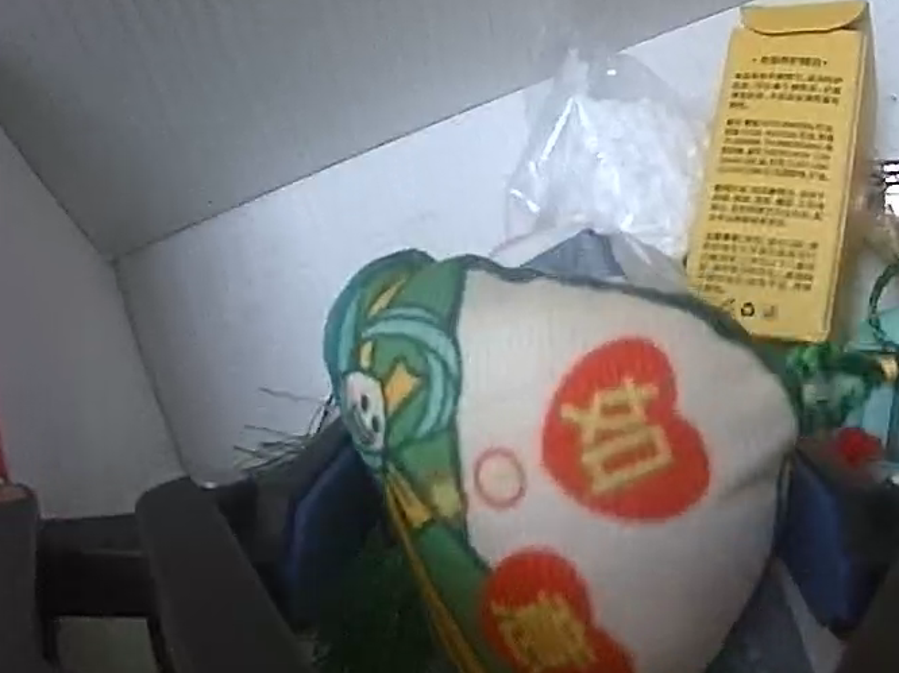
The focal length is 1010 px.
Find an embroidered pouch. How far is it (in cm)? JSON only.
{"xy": [589, 472], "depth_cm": 11.5}
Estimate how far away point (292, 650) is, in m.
0.069
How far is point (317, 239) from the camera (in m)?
0.238
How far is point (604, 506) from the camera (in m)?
0.114
